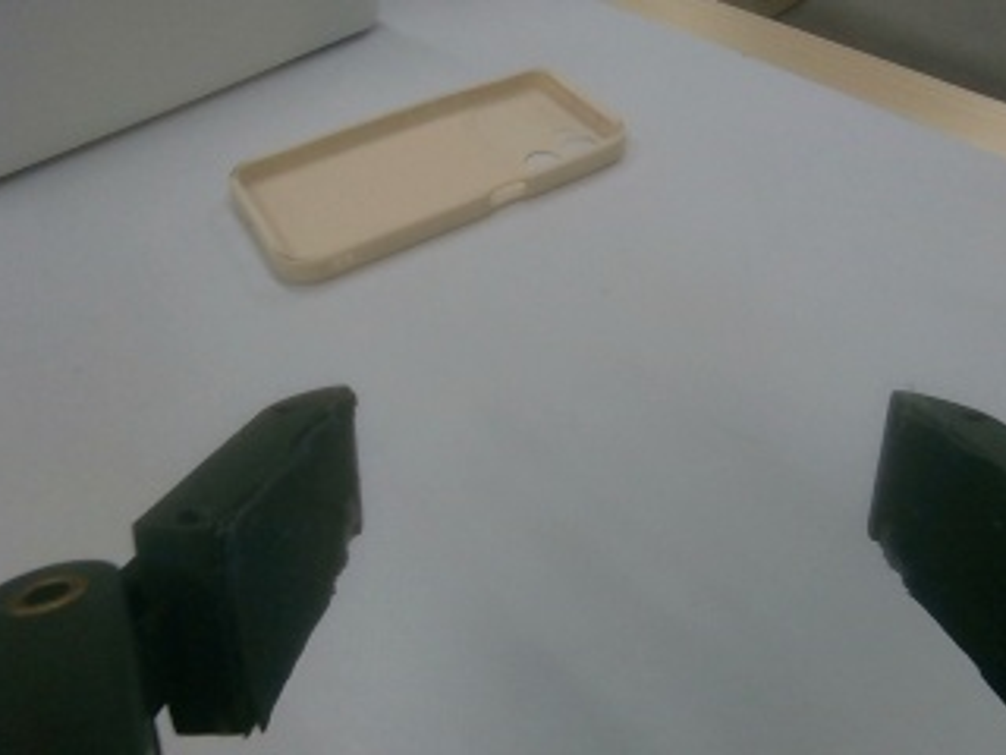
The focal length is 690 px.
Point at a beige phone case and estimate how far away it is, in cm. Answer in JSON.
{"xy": [347, 196], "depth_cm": 30.0}
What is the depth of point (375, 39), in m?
0.39
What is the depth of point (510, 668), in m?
0.18
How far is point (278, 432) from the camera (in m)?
0.08
